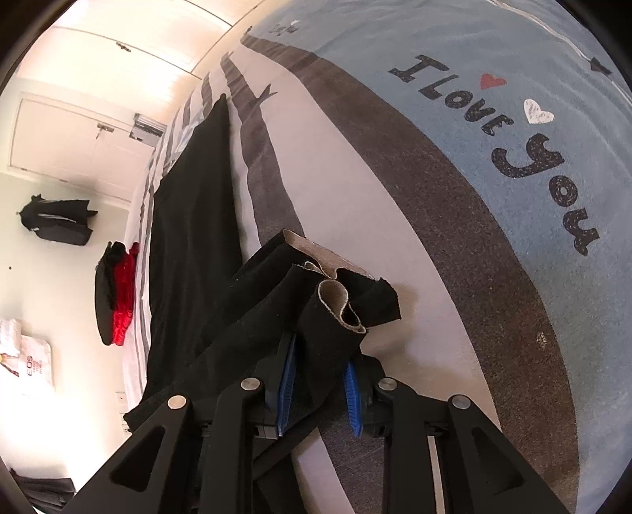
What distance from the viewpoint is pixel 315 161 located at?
170 mm

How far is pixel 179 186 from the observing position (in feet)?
1.136

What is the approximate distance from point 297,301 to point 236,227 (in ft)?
0.416

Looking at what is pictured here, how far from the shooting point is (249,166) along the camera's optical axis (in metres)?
0.228

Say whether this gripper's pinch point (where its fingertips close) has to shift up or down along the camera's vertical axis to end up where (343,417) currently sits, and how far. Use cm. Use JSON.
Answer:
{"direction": "down", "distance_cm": 4.5}

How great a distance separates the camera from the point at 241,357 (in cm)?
15.3

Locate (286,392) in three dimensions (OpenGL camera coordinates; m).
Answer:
(-0.010, -0.041, -0.078)

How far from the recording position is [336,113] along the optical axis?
0.166 meters

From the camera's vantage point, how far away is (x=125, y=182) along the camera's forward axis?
5.956 feet

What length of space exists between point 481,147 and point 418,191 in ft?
0.158

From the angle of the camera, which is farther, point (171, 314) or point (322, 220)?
point (171, 314)

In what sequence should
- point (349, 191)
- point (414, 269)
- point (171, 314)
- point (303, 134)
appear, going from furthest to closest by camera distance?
point (171, 314)
point (303, 134)
point (349, 191)
point (414, 269)

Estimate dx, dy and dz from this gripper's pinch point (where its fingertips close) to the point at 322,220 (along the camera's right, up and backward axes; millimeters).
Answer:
(2, 72, -27)

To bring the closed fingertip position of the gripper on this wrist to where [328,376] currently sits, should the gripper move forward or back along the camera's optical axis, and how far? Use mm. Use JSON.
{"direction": "back", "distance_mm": 26}

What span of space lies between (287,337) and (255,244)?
0.360ft

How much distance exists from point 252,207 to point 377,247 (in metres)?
0.127

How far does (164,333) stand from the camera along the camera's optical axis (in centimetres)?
26.3

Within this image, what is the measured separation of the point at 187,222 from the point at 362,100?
0.247m

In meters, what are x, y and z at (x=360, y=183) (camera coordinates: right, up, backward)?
(0.027, 0.057, -0.143)

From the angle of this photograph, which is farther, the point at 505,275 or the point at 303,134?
the point at 303,134

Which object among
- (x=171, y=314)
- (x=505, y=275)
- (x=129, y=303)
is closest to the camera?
(x=505, y=275)

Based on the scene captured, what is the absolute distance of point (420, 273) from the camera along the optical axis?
0.376ft

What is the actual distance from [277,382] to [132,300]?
0.635 metres

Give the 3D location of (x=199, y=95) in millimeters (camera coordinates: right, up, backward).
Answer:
(-371, 567, -551)

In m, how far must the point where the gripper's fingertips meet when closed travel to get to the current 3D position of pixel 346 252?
0.053

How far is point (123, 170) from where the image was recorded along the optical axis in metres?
1.697

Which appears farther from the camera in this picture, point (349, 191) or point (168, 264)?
point (168, 264)
